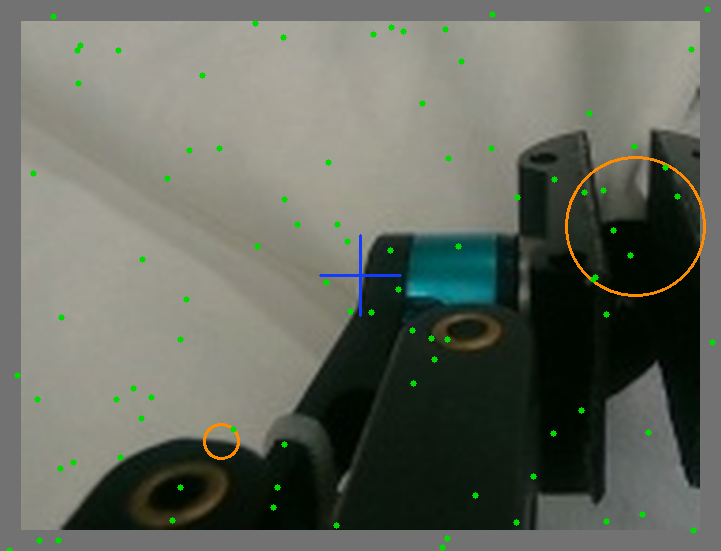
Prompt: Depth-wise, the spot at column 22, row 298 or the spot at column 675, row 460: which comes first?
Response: The spot at column 675, row 460

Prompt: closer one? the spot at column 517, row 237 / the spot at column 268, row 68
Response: The spot at column 517, row 237

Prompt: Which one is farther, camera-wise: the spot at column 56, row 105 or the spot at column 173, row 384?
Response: The spot at column 56, row 105

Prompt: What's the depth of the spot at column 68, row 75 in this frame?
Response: Around 6.7 inches

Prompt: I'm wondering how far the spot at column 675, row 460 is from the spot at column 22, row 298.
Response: Around 4.2 inches

